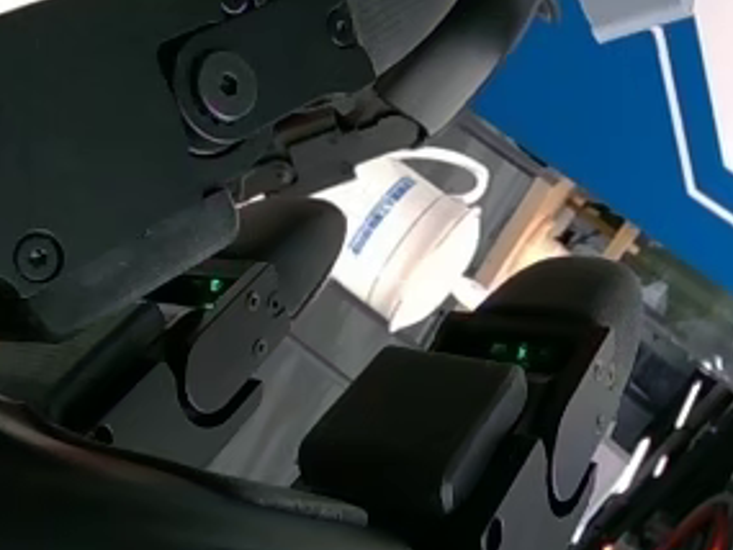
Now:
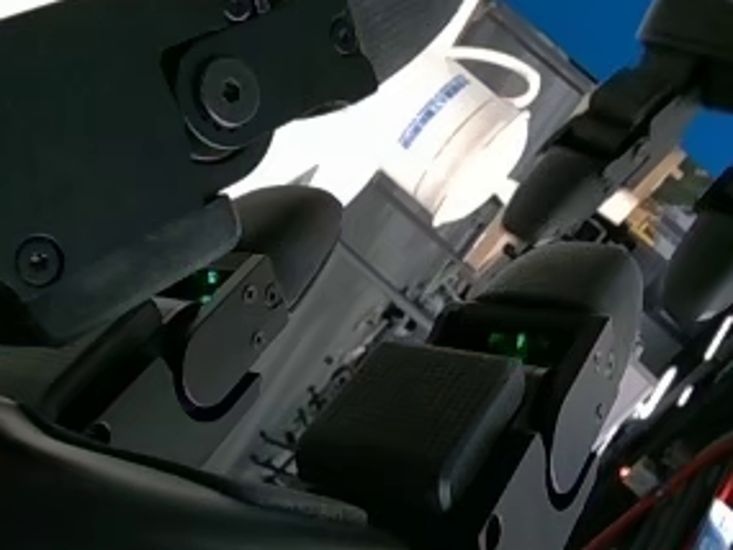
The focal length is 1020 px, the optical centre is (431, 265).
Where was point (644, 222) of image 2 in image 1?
hidden
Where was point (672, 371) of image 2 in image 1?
[645, 442]
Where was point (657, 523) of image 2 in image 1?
out of view
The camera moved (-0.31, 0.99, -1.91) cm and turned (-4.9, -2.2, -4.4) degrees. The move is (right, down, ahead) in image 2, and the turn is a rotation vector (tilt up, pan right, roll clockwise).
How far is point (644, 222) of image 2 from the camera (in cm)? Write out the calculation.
In image 1: hidden, so can't triangulate
Depth ~ 159.0 cm
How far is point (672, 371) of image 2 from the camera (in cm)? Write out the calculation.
In image 1: (645, 442)
Lens distortion: small
Without the rotation = (645, 442) rotated by (4.9, 2.2, 4.4) degrees = (673, 372)
Parallax in x = 673 - 672 = 1 px, too small to triangulate
Depth ~ 593.4 cm
